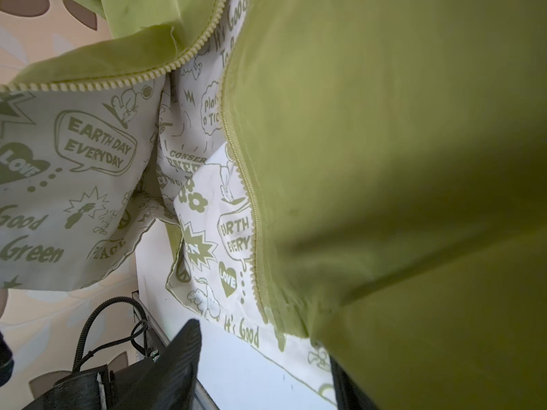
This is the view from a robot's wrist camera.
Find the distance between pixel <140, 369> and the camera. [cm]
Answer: Depth: 33.7 cm.
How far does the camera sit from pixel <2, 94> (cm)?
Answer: 10.6 cm from the camera.
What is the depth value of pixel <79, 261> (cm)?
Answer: Looks like 19.6 cm.
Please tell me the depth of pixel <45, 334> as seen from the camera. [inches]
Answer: That's 19.1 in.
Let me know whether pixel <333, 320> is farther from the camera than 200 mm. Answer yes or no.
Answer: no
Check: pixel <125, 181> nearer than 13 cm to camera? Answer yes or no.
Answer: no
